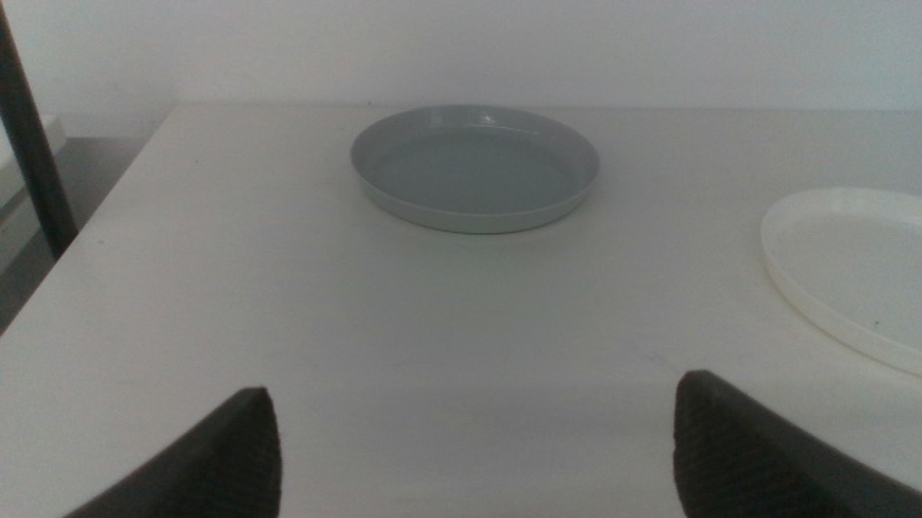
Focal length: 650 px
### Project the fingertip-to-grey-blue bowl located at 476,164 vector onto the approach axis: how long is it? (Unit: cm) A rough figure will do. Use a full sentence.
In the gripper's forward direction, the gap from the tips to the grey-blue bowl located at 476,164 measures 42 cm.

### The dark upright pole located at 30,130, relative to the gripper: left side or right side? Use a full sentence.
The lateral correction needed for the dark upright pole located at 30,130 is to the left.

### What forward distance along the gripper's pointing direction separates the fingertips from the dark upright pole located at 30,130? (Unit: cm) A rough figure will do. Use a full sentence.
Projected onto the approach axis, the distance from the fingertips to the dark upright pole located at 30,130 comes to 28 cm.

